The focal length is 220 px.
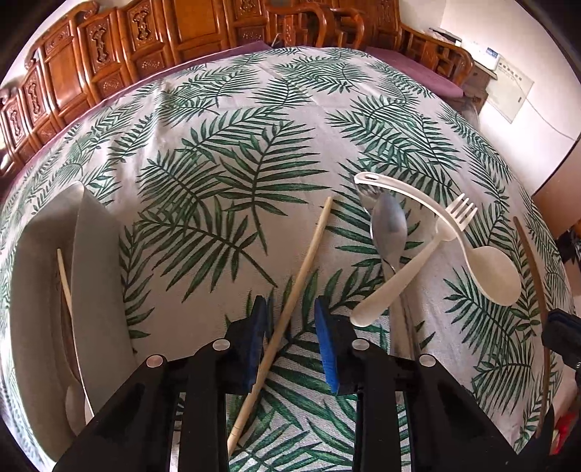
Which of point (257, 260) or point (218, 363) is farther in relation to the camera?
point (257, 260)

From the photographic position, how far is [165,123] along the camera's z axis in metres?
0.217

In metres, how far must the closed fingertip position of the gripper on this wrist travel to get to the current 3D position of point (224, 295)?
0.040

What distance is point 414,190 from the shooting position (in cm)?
13.3

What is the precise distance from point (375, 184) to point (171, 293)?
0.155m

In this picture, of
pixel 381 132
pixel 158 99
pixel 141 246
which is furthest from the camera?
pixel 158 99

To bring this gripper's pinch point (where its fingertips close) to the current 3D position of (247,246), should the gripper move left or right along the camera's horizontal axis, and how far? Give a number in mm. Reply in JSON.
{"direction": "left", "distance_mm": 28}

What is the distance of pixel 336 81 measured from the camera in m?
0.269

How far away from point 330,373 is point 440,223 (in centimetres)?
15.3

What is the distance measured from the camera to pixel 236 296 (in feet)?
0.429

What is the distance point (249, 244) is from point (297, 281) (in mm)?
40

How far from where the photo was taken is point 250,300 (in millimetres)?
130

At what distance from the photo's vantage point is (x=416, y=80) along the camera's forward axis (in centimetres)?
56.2

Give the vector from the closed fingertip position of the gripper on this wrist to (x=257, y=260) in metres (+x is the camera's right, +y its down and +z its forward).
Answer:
(-0.021, -0.026, 0.011)

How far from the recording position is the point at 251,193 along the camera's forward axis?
16.5 centimetres

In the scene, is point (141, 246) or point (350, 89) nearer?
point (141, 246)

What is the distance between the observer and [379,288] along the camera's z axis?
121 millimetres

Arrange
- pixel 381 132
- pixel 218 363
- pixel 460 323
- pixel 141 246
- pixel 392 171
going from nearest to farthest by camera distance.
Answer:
pixel 218 363
pixel 460 323
pixel 141 246
pixel 392 171
pixel 381 132

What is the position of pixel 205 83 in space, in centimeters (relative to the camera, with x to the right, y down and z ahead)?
(-13.6, -26.5, 27.0)

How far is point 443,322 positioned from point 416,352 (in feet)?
0.103

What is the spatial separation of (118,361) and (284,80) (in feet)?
1.216

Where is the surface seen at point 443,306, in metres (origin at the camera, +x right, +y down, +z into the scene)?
(0.108, 0.042, 0.127)

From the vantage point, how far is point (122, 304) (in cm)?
12.2

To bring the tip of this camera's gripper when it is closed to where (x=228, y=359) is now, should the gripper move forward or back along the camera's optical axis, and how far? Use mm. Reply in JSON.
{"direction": "back", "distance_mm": 57}

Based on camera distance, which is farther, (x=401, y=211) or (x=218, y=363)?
(x=401, y=211)

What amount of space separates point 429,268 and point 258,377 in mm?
135

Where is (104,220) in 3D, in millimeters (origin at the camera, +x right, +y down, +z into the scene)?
(-143, -20, 127)
